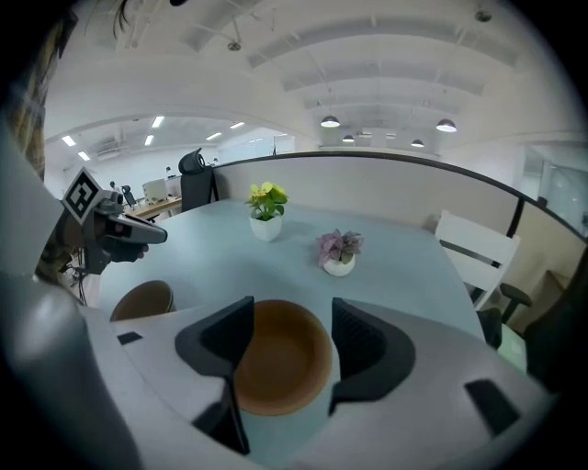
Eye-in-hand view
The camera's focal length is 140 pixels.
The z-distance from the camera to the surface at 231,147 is 494.1 centimetres.
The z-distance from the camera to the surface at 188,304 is 18.8 centimetres.
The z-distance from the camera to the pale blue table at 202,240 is 38.6 centimetres.
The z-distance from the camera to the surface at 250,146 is 476.8 centimetres.
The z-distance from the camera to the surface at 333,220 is 50.3 centimetres.
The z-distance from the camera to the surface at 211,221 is 53.4 centimetres.
